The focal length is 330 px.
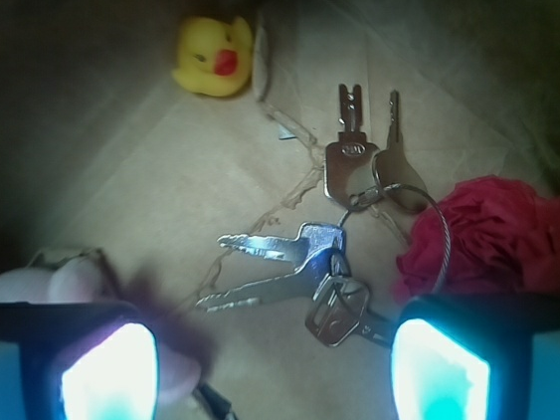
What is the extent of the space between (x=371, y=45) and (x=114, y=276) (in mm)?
145

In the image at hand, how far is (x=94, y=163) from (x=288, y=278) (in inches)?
3.78

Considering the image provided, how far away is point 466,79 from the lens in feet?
0.424

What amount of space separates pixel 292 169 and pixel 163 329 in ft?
0.278

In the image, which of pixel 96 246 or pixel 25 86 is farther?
pixel 96 246

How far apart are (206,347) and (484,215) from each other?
11.0cm

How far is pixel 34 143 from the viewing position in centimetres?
12.3

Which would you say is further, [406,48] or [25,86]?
[406,48]

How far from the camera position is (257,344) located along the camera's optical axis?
0.425 ft

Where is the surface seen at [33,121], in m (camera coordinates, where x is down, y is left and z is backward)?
(-0.035, 0.097, -0.119)

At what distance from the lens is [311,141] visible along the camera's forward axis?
0.441 ft

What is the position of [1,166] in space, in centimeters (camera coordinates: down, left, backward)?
(-1.7, 11.0, -11.8)

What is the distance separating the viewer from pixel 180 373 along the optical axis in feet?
0.356

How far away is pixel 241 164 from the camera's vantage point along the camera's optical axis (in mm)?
137

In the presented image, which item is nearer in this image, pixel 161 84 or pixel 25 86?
pixel 25 86

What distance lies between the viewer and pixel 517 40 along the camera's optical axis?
0.109 m

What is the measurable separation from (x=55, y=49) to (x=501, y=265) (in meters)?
0.164

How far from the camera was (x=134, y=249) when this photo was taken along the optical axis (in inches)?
5.33

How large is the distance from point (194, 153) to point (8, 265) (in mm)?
92

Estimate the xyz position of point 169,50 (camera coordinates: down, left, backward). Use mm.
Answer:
(-68, 47, -135)

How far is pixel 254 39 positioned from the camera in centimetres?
12.8
